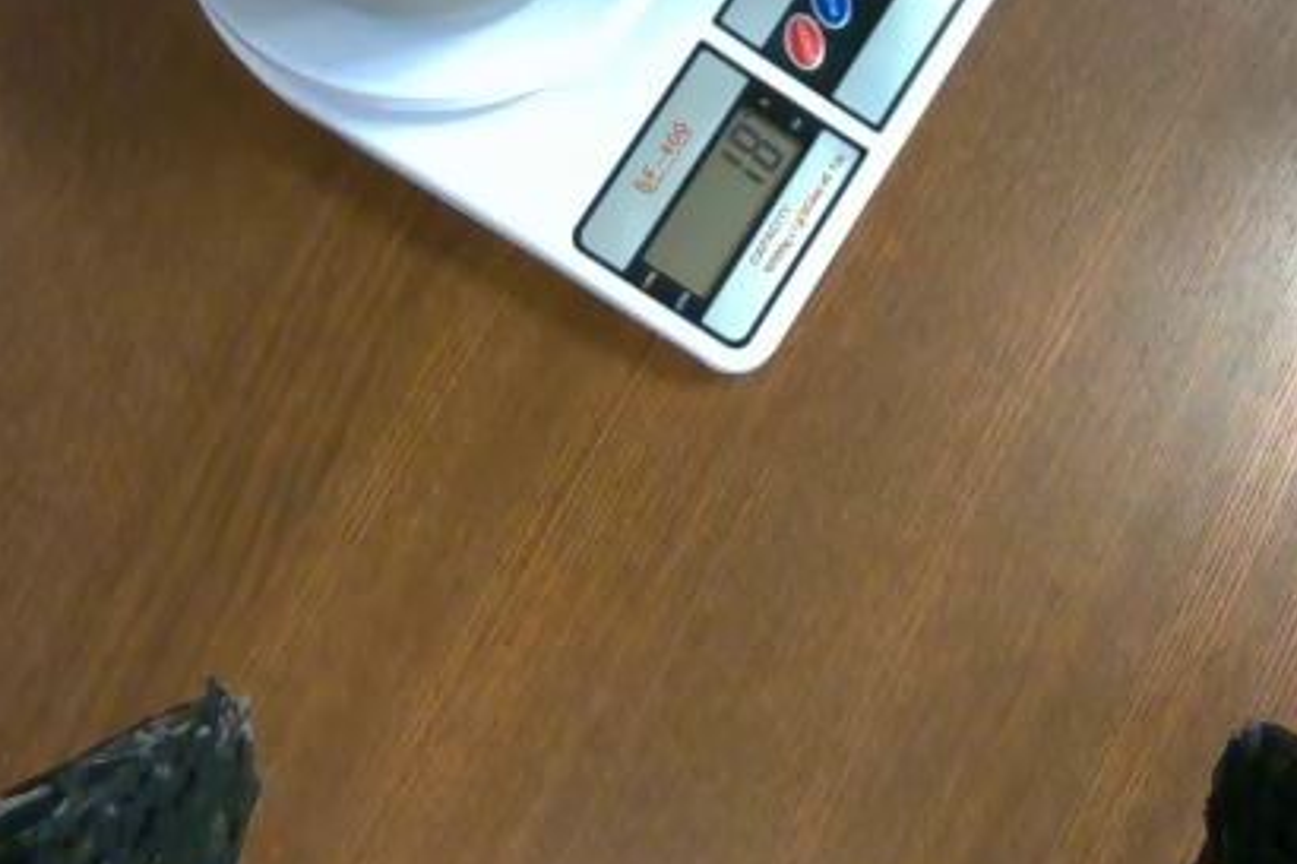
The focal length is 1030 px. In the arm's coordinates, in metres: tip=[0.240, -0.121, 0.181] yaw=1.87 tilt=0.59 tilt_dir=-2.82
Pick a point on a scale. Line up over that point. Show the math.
Scale: at (659, 121)
Spot straight below the gripper: (751, 622)
Offset right in the picture ~ -0.025 m
Offset up in the picture ~ 0.134 m
Picture right, in the arm's axes = (cos(yaw), sin(yaw)) = (cos(1.87), sin(1.87)) = (-0.295, 0.956)
Picture up, in the arm's axes = (-sin(yaw), cos(yaw)) = (-0.956, -0.295)
Move = offset right * picture right + offset up * picture up = -0.025 * (-0.295, 0.956) + 0.134 * (-0.956, -0.295) = (-0.121, -0.063) m
Goal = tip + move = (0.240, -0.121) + (-0.121, -0.063) = (0.119, -0.184) m
Distance to move = sqrt((-0.121)**2 + (-0.063)**2) = 0.136 m
Already lined up (within 0.02 m)? 0.136 >= 0.02, so no
